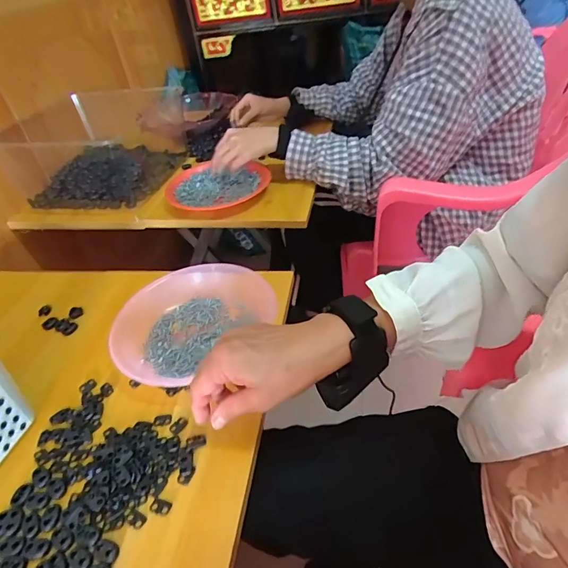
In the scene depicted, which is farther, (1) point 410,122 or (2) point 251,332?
(1) point 410,122

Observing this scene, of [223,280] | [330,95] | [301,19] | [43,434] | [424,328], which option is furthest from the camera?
[301,19]

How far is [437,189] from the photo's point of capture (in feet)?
2.330

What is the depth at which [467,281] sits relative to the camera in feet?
1.117

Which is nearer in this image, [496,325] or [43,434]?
[496,325]

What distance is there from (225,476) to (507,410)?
0.241m

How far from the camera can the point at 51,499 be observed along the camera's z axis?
1.200ft

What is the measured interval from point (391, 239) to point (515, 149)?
0.271 m

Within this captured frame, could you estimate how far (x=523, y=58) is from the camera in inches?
26.60

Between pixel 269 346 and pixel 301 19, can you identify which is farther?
pixel 301 19

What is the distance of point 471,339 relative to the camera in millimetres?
348

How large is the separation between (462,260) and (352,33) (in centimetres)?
116.2

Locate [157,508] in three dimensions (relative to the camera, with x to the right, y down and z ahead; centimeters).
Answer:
(-10.8, 19.3, 35.2)

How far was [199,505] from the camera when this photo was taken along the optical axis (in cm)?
35.2

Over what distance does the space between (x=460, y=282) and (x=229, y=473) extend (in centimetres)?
26.2

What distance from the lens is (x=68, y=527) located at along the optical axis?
0.343 metres

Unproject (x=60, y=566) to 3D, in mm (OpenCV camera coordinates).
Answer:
(-176, 222, 323)

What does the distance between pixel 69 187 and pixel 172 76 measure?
683 mm

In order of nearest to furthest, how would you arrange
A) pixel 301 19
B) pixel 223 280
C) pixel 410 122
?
pixel 223 280
pixel 410 122
pixel 301 19

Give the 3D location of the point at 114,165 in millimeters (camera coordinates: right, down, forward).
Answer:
(-339, -237, 821)

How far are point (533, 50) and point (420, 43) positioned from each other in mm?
208

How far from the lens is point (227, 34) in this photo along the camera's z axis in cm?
138.7

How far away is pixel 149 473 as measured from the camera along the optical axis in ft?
1.223
